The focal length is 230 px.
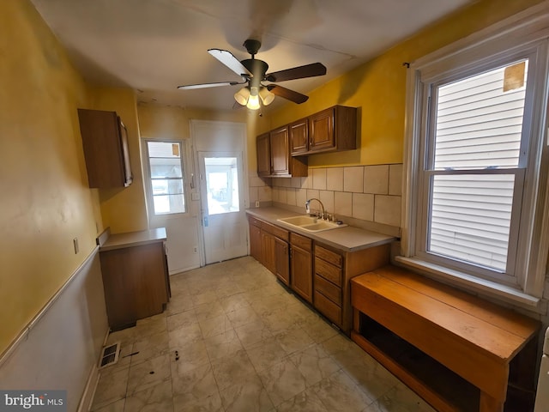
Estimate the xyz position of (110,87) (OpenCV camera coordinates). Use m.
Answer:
(-1.83, -1.33, 2.55)

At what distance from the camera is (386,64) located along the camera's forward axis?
2074 mm

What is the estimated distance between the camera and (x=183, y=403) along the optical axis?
1529mm

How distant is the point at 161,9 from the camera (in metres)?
1.44

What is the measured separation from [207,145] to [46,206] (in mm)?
2450

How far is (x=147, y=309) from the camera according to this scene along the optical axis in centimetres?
247

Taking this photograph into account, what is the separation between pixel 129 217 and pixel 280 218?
1880mm

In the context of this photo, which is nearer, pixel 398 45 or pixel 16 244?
pixel 16 244

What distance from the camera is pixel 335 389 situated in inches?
63.0

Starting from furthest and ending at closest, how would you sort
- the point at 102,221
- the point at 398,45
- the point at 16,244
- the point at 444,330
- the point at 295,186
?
the point at 295,186
the point at 102,221
the point at 398,45
the point at 444,330
the point at 16,244

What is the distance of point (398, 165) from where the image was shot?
2.05m

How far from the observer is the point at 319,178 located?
3027 mm

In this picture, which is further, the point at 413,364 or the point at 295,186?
the point at 295,186

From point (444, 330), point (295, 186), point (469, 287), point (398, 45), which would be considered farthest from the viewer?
point (295, 186)

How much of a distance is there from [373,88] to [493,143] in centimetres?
112

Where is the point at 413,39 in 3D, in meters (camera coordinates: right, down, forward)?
(1.12, -1.35, 1.85)

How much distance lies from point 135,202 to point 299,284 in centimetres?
218

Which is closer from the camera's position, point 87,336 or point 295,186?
point 87,336

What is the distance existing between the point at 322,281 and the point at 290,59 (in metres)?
2.14

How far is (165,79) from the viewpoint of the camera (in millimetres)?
2426

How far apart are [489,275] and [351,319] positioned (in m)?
1.09

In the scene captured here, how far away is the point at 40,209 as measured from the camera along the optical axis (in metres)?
1.26

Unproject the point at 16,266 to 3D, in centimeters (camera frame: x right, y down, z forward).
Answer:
(-113, 27, 100)
